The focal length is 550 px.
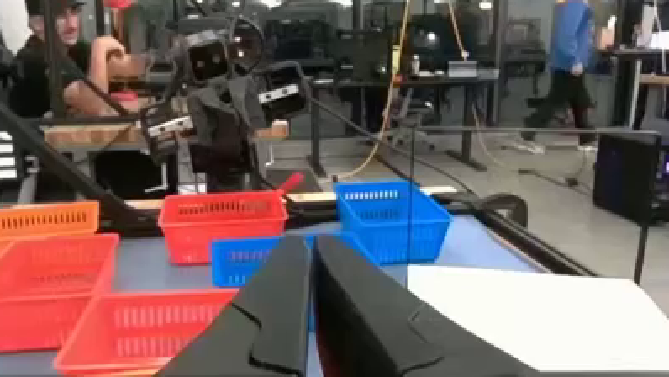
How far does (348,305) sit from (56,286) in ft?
1.891

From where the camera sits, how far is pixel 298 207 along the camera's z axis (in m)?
0.796

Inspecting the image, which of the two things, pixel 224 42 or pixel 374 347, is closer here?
pixel 374 347

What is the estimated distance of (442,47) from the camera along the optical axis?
431.0cm

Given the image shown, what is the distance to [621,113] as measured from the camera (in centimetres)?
477.4

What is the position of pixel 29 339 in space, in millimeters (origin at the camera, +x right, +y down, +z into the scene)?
(-260, 129, 444)

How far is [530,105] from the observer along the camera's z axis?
487.3cm

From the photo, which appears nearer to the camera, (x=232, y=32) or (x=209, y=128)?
(x=232, y=32)

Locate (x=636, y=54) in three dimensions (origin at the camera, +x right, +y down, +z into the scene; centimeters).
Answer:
(181.6, -81.5, 353.0)

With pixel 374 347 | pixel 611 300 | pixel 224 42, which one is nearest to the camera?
pixel 374 347

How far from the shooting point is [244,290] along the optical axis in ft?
0.263

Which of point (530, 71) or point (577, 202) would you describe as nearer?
point (577, 202)

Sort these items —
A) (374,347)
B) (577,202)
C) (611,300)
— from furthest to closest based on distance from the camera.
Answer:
(577,202) > (611,300) > (374,347)

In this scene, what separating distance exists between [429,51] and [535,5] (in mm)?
1249

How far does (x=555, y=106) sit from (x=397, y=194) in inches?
169.97

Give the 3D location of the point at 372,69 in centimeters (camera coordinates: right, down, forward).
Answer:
(24.7, -81.2, 379.6)

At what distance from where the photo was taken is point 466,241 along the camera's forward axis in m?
0.719

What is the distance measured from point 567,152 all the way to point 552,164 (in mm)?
373

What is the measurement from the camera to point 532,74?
481.7 cm

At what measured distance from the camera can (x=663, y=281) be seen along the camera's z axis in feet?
7.951

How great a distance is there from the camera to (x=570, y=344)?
1.376ft

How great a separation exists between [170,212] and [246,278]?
0.574ft

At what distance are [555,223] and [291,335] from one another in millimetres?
3182
